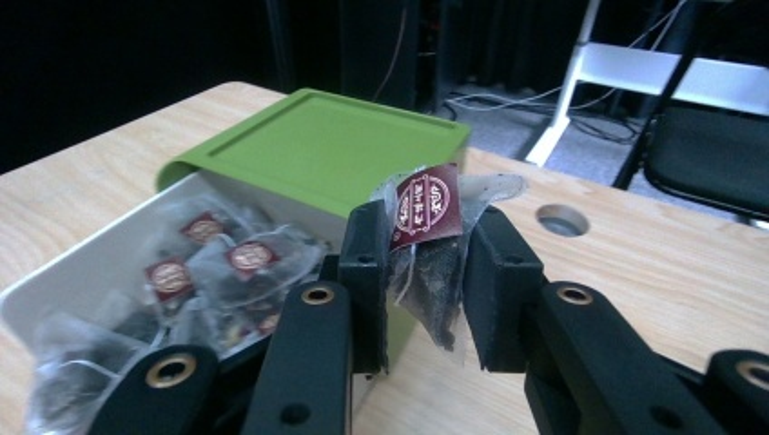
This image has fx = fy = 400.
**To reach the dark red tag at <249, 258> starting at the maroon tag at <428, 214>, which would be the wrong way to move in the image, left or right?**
right

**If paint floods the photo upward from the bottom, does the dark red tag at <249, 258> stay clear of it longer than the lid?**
no

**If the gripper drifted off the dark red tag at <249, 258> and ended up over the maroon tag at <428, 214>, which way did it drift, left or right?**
right

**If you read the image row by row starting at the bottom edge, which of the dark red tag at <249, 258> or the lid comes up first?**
the dark red tag

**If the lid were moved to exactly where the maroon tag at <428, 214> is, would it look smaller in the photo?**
no

